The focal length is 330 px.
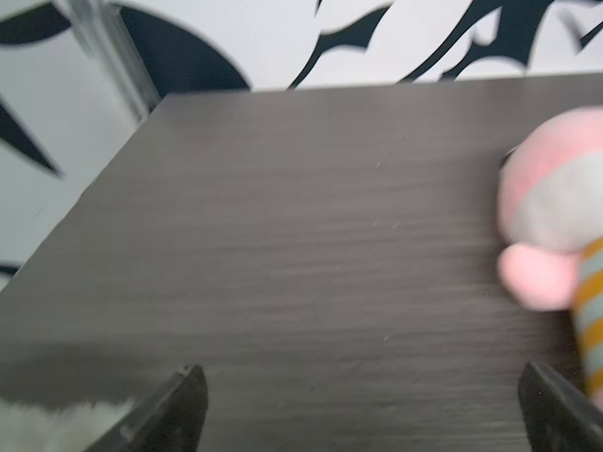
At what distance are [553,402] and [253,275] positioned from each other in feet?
0.60

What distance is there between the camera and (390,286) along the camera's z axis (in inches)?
8.08

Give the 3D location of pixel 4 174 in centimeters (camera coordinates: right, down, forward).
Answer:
(-26.0, -4.5, 34.4)

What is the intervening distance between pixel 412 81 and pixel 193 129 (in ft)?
0.89

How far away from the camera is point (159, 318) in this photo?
0.744 ft

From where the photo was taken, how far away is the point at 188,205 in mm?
300

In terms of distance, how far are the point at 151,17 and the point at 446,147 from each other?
0.37 m

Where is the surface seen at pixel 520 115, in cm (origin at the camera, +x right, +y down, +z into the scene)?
(23.3, -10.9, 30.9)

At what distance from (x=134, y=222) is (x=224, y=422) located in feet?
0.60

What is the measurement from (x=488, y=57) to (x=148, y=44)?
42.1cm

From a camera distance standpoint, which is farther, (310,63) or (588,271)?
(310,63)

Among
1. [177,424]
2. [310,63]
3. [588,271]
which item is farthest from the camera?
[310,63]

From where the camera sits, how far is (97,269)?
0.884 ft

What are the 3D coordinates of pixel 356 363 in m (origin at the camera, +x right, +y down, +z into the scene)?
(0.031, 0.068, 0.181)

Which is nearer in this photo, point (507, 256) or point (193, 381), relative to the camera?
point (193, 381)

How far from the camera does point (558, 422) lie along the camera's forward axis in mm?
73

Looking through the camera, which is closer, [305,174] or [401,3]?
[305,174]

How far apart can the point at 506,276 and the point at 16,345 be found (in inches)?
11.12

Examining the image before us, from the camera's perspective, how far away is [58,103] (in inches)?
15.10

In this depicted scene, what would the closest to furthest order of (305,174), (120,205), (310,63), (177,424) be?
(177,424), (305,174), (120,205), (310,63)

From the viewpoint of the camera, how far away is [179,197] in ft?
1.02

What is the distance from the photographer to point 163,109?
431 mm

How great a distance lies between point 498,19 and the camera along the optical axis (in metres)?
0.34
